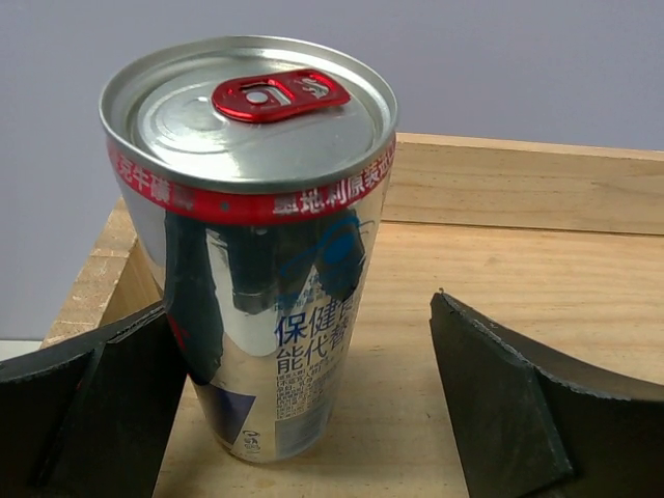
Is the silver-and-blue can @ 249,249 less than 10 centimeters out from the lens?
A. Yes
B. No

A.

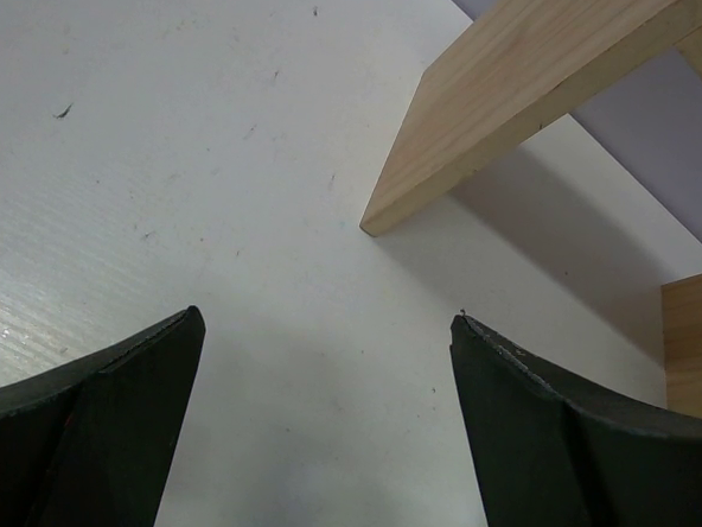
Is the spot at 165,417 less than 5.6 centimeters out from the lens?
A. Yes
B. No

B.

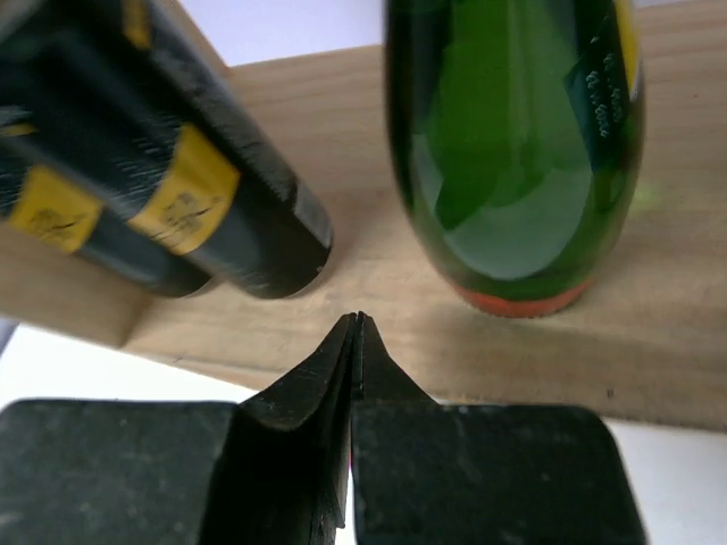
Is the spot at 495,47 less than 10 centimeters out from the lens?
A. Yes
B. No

A.

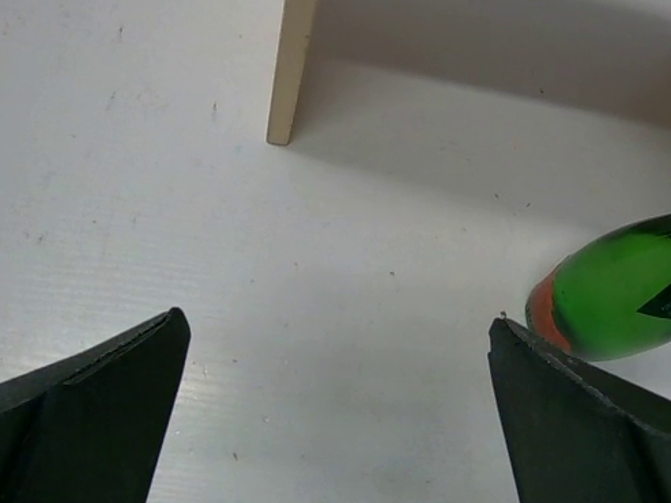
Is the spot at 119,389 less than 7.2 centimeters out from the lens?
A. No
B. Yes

A.

